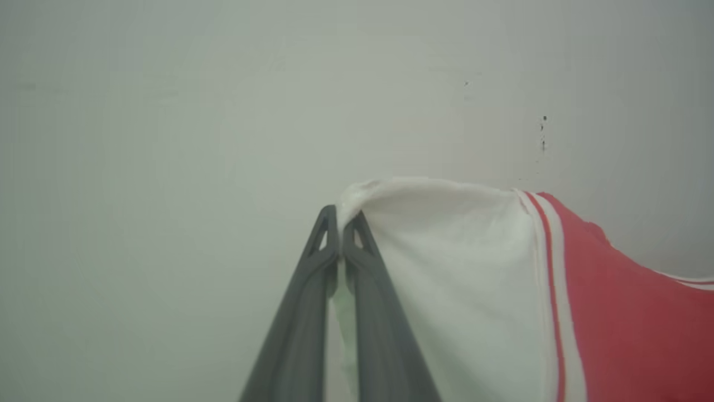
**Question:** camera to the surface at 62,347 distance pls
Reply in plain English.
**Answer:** It's about 305 millimeters away.

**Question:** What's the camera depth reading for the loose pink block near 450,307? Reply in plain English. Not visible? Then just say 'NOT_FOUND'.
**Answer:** NOT_FOUND

